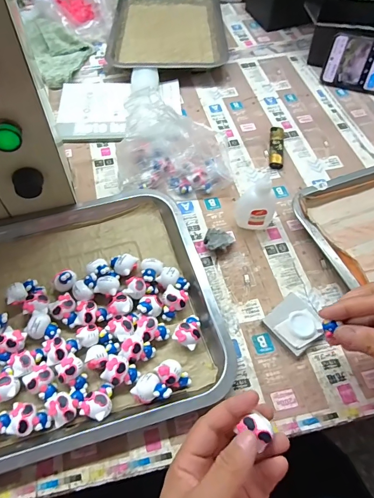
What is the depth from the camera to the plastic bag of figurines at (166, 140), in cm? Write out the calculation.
Opposite edges: (153, 68), (153, 189)
True span across the line of sight: about 15.7 cm
Span in the image = 189 - 68 = 121 px
Focal length: about 350 px
Depth = focal length * true span / span in the image = 350 * 15.7 / 121 = 45.4 cm
